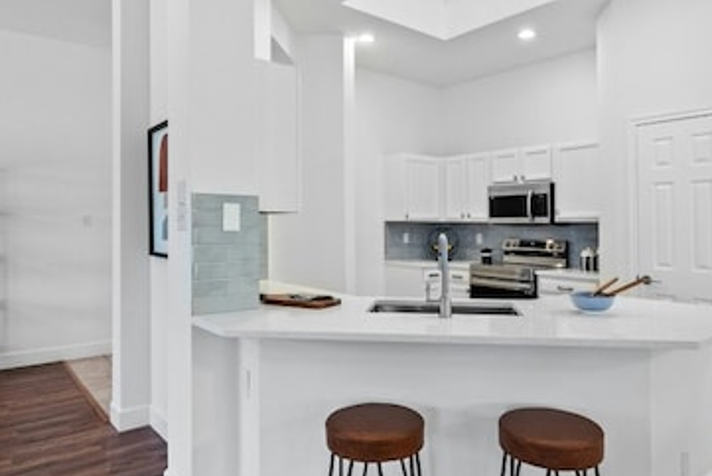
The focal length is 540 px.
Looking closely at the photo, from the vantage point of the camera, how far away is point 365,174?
18.7 ft

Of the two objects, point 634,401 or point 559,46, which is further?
point 559,46

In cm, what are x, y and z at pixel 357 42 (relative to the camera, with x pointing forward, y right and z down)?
(496, 3, -182)

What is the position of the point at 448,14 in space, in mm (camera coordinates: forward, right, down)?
(4743, 844, -2008)

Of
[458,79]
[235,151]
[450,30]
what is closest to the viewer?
[235,151]

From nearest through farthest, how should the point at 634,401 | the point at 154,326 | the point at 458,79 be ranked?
1. the point at 634,401
2. the point at 154,326
3. the point at 458,79

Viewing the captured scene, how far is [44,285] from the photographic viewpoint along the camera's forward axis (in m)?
5.17

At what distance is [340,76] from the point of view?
15.7 ft

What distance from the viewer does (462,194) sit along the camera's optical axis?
589cm

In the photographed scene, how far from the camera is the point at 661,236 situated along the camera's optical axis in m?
3.60

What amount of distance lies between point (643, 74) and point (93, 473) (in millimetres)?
4227

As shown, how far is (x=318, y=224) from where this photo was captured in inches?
187

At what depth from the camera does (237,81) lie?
96.9 inches

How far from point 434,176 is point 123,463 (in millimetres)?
4140

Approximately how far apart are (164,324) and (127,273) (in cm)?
53

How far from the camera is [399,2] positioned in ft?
14.5

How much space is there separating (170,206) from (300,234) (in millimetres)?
2233

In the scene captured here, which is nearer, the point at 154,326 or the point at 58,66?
the point at 154,326

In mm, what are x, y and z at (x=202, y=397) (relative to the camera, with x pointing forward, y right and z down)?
(2441, -672, 703)

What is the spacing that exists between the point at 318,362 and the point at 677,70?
308cm

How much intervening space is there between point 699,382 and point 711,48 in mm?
2233

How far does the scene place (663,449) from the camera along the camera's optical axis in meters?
2.11

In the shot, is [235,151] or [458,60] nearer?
[235,151]
